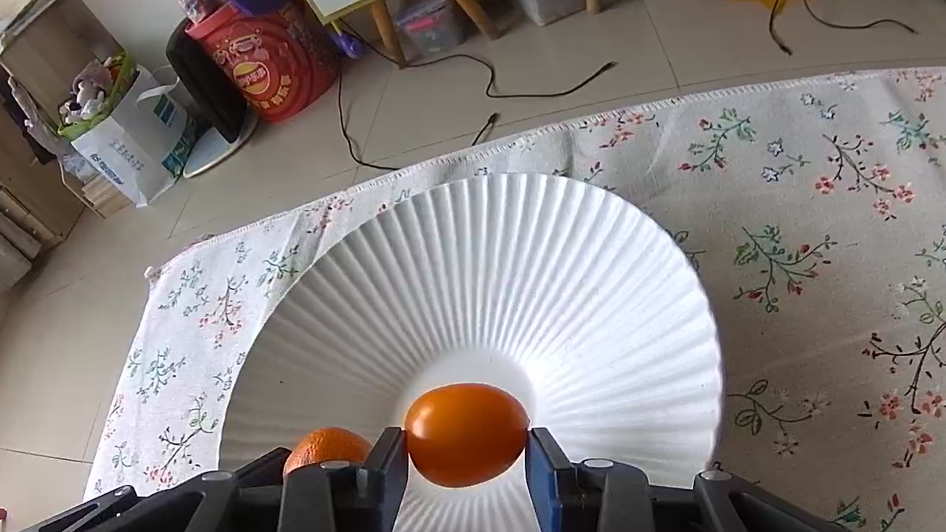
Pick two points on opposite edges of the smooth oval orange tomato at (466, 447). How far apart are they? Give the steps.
Physical size: about 2.7 cm
Endpoints: (466, 383), (466, 485)
Size in the image = 485 - 383 = 102 px
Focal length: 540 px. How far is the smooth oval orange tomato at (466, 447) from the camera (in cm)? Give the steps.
Distance from the camera = focal length * physical size / size in the image = 540 * 2.7 / 102 = 14.3 cm
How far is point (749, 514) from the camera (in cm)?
7.6
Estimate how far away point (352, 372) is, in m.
0.25
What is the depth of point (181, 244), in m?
1.15
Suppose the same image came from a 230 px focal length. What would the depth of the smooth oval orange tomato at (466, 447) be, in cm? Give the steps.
Distance from the camera = focal length * physical size / size in the image = 230 * 2.7 / 102 = 6.1 cm
